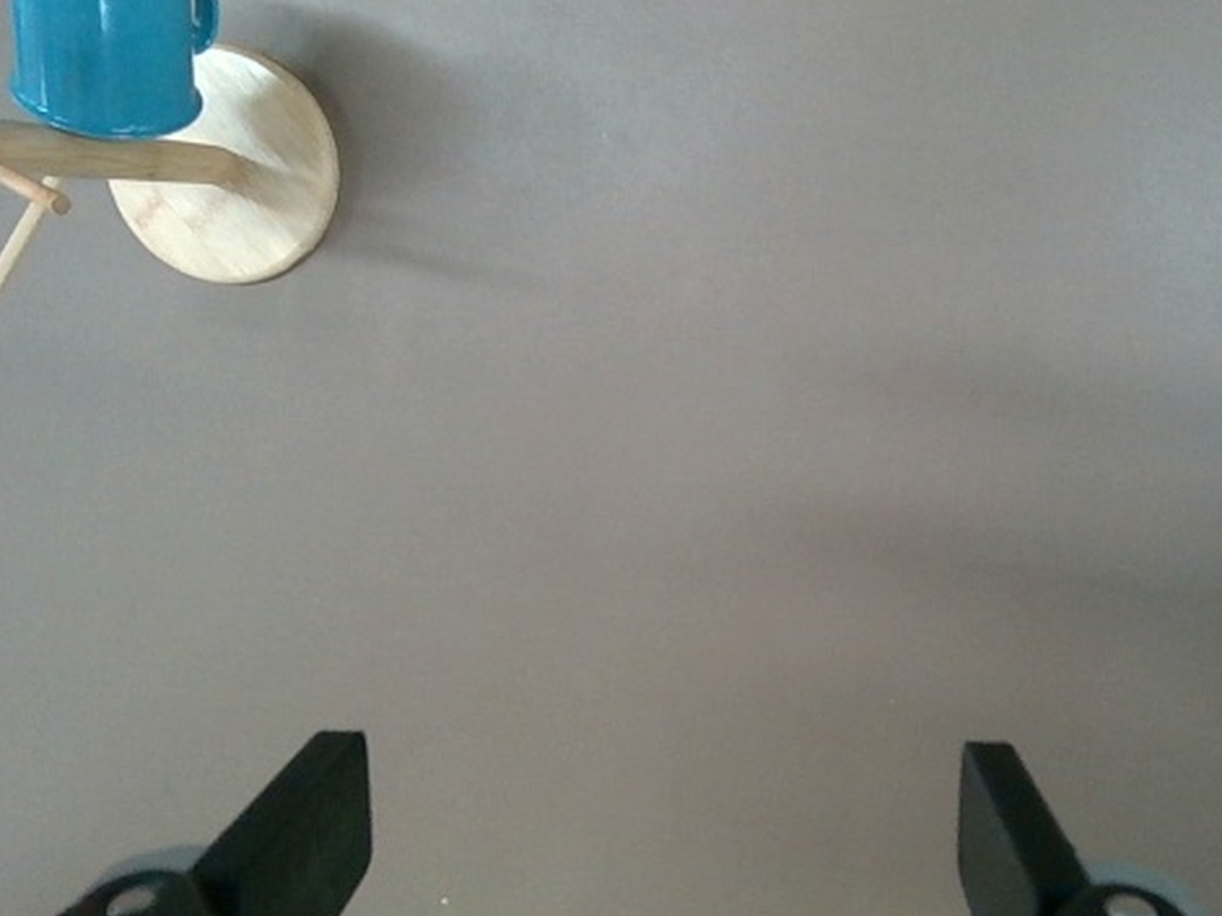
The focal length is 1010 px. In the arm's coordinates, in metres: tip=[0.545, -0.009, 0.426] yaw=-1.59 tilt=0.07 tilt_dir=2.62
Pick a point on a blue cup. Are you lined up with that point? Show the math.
Blue cup: pixel (112, 16)
Where the gripper would land: (738, 412)
Gap right in the image ≈ -0.248 m
Gap up in the image ≈ 0.192 m
Image right, in the arm's axes = (cos(yaw), sin(yaw)) = (cos(-1.59), sin(-1.59)) = (-0.019, -1.000)
Image up, in the arm's axes = (-sin(yaw), cos(yaw)) = (1.000, -0.019)
Move = gap right × image right + gap up × image up = -0.248 × (-0.019, -1.000) + 0.192 × (1.000, -0.019) = (0.197, 0.244) m
New position = tip + move = (0.545, -0.009) + (0.197, 0.244) = (0.742, 0.235) m
Distance to move = √(0.197² + 0.244²) = 0.314 m
Lined up (within 0.02 m)? 0.314 ≥ 0.02, so no
